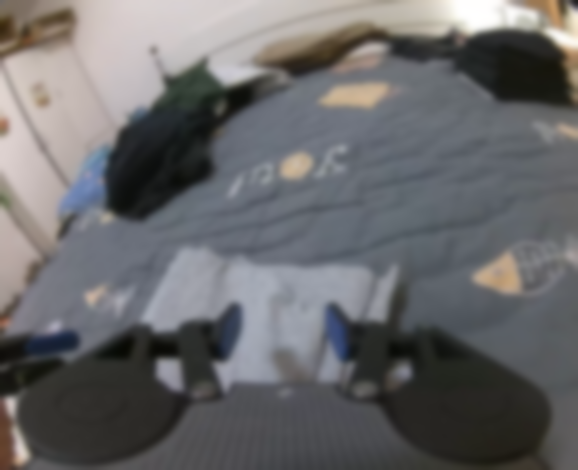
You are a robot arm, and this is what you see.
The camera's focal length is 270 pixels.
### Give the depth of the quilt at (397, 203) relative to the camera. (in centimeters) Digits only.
30.4

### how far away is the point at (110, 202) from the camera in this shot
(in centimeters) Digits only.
57.1

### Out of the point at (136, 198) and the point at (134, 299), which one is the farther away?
point at (136, 198)

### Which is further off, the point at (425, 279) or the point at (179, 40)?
point at (179, 40)

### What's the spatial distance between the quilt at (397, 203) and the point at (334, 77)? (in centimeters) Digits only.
82.8

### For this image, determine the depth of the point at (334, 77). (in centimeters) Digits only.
91.2

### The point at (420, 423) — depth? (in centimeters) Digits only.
4.1

